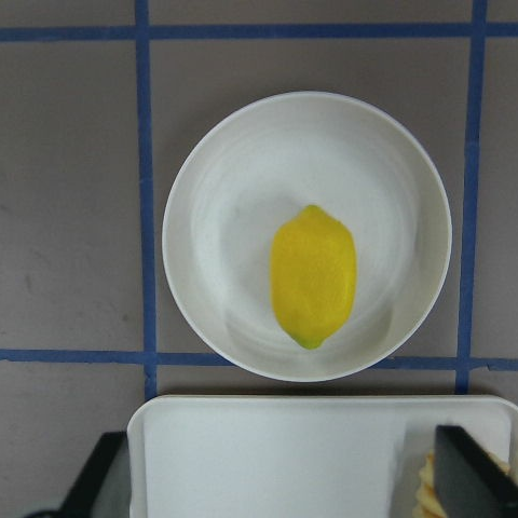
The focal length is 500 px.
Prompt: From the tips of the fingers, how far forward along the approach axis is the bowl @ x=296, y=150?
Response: Close to 21.5 cm.

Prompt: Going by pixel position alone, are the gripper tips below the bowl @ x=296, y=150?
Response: Yes.

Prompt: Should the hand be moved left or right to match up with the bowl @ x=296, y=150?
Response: For the bowl @ x=296, y=150, it's right.

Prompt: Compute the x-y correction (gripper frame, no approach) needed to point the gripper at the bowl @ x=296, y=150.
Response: Move the gripper 2.5 cm to the right and 11.6 cm up.

